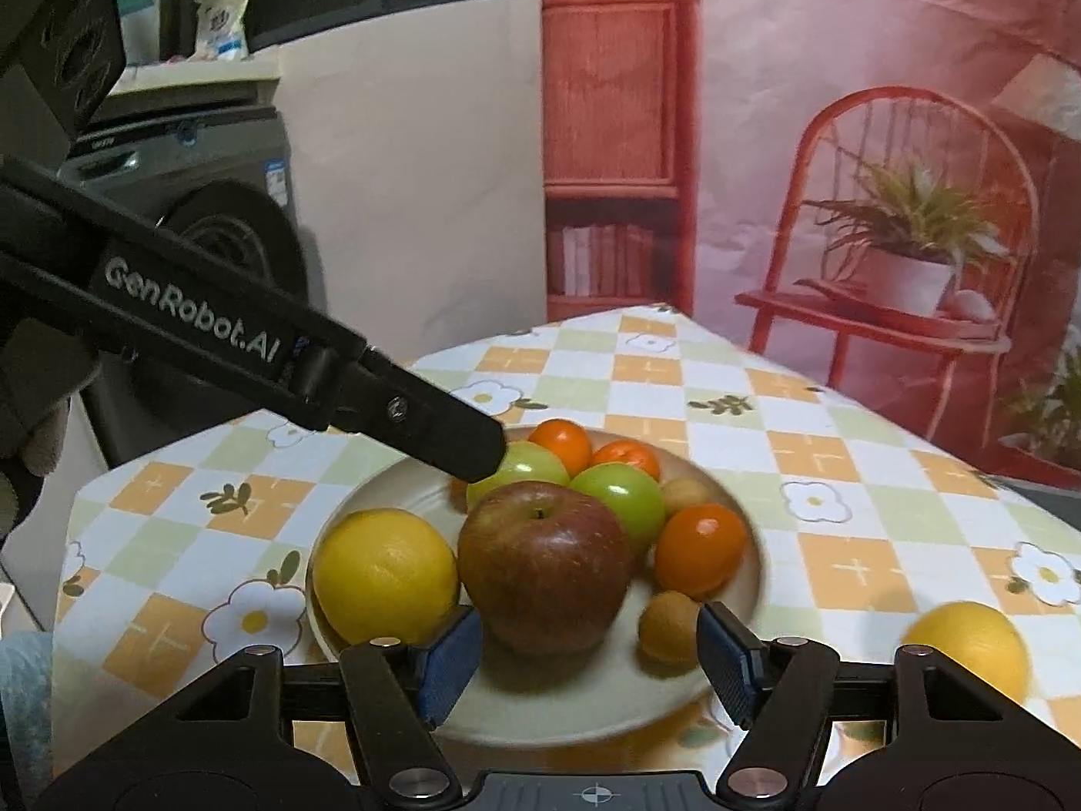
The breadth of the bright red apple is about 2.4 in.
